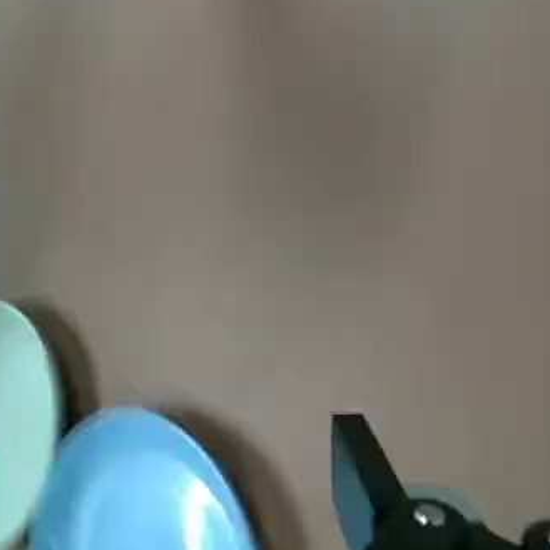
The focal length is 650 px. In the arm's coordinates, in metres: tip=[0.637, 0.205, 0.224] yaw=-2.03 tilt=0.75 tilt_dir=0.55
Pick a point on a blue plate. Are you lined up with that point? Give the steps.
Blue plate: pixel (144, 512)
Going straight down, the gripper lands at: (455, 389)
Error right in the image ≈ -0.211 m
Error up in the image ≈ -0.081 m
Image right, in the arm's axes = (cos(yaw), sin(yaw)) = (cos(-2.03), sin(-2.03)) = (-0.443, -0.896)
Image up, in the arm's axes = (-sin(yaw), cos(yaw)) = (0.896, -0.443)
Move = error right × image right + error up × image up = -0.211 × (-0.443, -0.896) + (-0.081) × (0.896, -0.443) = (0.021, 0.225) m
Target = tip + move = (0.637, 0.205) + (0.021, 0.225) = (0.658, 0.430) m
Distance to move = √(0.021² + 0.225²) = 0.226 m
Lined up (within 0.02 m)? 0.226 ≥ 0.02, so no
